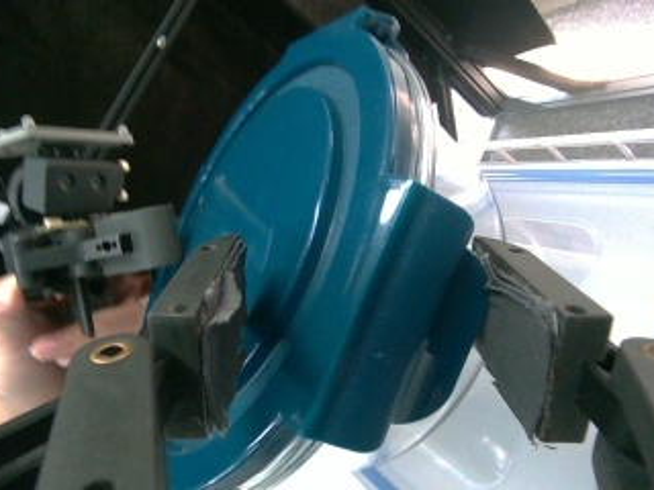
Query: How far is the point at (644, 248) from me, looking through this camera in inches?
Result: 14.4
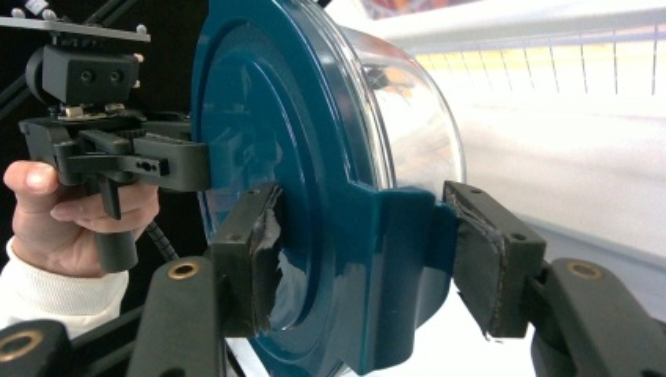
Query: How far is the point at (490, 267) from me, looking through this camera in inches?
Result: 2.9
